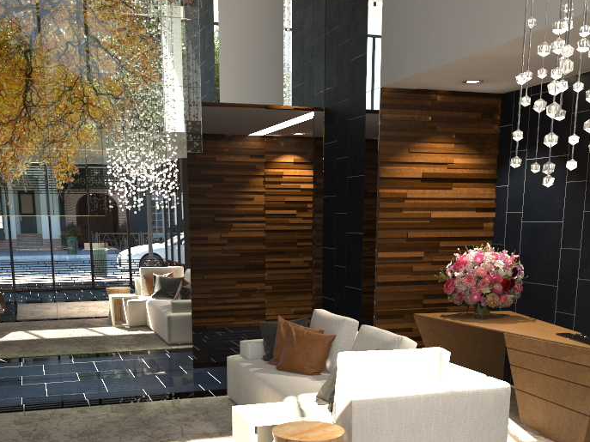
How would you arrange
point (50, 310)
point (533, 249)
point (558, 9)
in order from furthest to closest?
point (50, 310), point (533, 249), point (558, 9)

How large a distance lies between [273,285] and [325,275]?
305 centimetres

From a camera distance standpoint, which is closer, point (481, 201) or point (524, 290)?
point (524, 290)

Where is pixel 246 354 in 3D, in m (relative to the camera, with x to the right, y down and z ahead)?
(-0.43, 1.14, 6.37)

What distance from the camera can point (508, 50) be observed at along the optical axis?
5.72 metres

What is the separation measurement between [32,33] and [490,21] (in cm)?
371

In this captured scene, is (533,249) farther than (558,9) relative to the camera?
Yes

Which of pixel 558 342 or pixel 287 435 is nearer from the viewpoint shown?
pixel 287 435

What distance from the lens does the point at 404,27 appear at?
270 inches

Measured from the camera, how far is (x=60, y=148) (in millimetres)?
6707

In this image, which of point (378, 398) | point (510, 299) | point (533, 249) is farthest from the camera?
point (533, 249)

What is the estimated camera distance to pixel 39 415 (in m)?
6.00

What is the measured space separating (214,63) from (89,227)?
2.11m

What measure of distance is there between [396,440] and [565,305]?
10.4 feet

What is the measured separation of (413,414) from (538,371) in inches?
75.8

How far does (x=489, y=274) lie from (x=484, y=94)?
189 cm

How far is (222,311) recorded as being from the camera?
36.6 ft

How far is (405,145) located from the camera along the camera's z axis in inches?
289

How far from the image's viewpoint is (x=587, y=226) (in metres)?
6.42

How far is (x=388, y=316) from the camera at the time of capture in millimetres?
7309

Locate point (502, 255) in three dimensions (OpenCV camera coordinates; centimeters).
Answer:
(184, 31, 672)

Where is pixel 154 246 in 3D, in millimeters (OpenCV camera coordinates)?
(-1483, 273, 7896)

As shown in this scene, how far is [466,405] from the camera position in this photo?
4200mm
